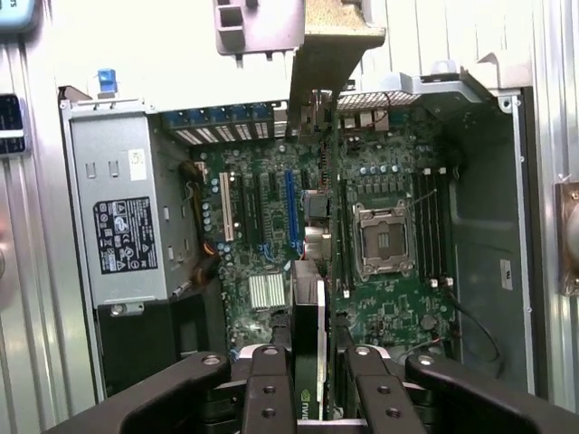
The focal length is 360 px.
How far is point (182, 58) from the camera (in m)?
0.463
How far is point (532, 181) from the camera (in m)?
0.316
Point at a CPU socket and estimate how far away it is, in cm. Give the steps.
Location: (383, 231)
Edges: (381, 209), (385, 272)
Size in the image = √((385 - 381)² + (272 - 209)²) = 63 px
Actual size ≈ 8.2 cm
Depth = focal length · actual size / size in the image = 360 · 8.2 / 63 = 46.9 cm
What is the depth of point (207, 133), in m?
0.381
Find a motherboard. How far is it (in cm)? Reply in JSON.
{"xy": [393, 192], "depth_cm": 46.0}
